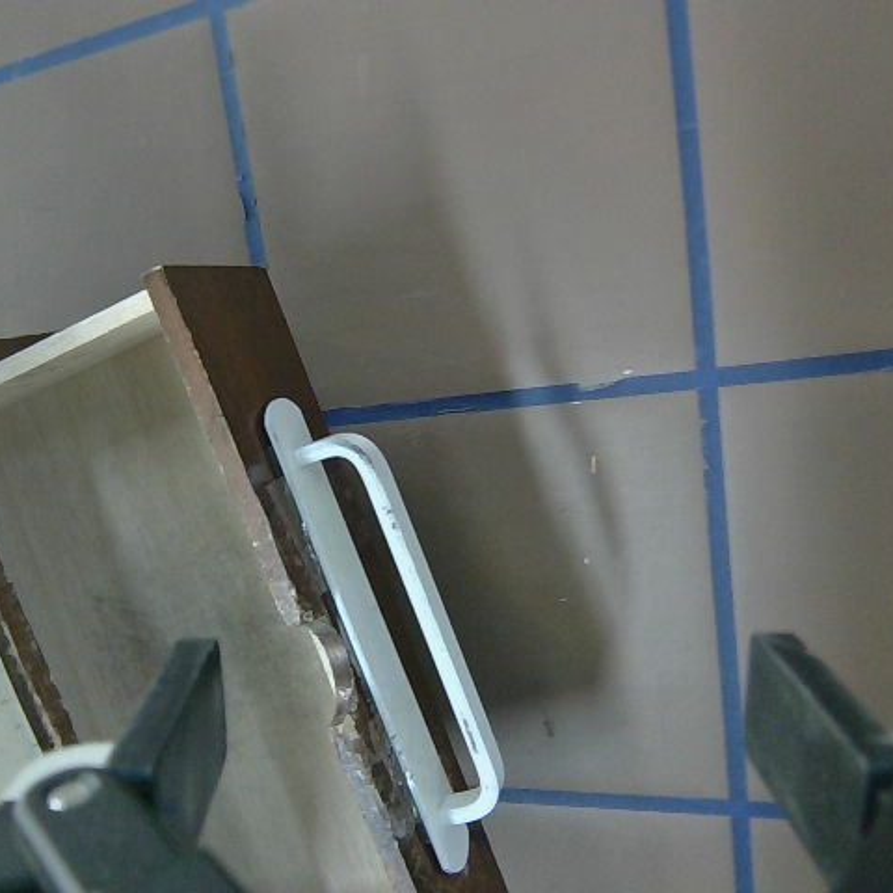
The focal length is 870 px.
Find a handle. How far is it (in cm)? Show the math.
Location: (445, 808)
Edges: (324, 439), (473, 820)
Span in the image = sqrt((473 - 324)^2 + (820 - 439)^2) = 409 px
Actual span ≈ 16.1 cm
Distance from the camera = focal length * actual span / span in the image = 870 * 16.1 / 409 = 34.2 cm
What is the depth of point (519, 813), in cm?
51.6
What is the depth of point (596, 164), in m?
0.42
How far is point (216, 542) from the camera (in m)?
0.40
